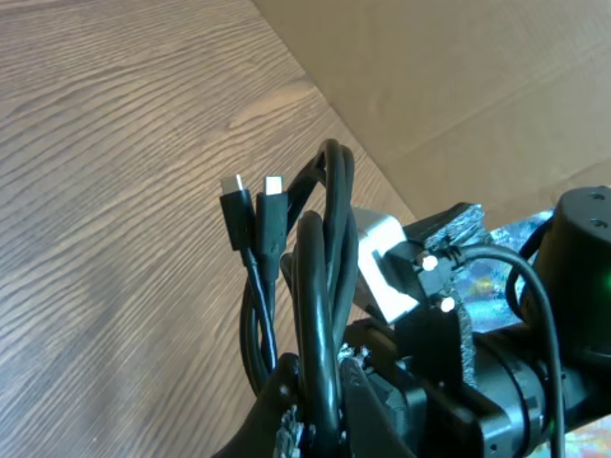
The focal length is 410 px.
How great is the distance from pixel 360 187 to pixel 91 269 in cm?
46.5

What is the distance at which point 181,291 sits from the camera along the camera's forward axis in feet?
1.412

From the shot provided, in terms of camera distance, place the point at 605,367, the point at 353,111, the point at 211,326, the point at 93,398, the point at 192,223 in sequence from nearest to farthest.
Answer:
the point at 605,367 → the point at 93,398 → the point at 211,326 → the point at 192,223 → the point at 353,111

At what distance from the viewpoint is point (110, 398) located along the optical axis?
0.351 m

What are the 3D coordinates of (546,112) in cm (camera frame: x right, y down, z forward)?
(37.5, -18.1, 62.1)

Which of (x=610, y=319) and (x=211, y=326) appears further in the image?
(x=211, y=326)

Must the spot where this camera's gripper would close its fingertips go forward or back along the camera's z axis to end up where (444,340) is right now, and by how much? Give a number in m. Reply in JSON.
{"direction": "forward", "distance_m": 0.070}

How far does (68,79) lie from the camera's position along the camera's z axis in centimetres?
43.4

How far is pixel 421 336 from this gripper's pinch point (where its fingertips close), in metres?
0.089

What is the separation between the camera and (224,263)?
478mm

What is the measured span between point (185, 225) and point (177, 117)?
5.67 inches

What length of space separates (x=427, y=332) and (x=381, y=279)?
0.036m

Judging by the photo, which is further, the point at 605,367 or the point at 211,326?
the point at 211,326

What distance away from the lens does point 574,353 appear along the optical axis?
0.180 meters

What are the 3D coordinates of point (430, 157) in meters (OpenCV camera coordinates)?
(0.227, -0.130, 0.737)

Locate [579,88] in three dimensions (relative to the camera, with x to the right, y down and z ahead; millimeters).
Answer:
(404, -207, 584)

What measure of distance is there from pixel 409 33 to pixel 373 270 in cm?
60.1

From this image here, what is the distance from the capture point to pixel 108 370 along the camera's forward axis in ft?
1.177

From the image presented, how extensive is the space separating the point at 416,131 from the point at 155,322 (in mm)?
536

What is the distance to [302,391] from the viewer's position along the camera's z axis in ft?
0.255

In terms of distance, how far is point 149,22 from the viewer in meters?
0.540

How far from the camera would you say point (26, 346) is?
1.074 feet

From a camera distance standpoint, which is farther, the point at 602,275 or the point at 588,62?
the point at 588,62

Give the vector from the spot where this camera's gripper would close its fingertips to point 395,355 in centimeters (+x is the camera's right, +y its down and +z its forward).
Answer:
(3.6, 2.2, 8.5)

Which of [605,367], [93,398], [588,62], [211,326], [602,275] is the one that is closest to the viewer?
[602,275]

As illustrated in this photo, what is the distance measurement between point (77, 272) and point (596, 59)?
695 millimetres

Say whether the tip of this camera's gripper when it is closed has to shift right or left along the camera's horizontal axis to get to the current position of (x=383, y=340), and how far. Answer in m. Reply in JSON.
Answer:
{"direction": "right", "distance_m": 0.033}
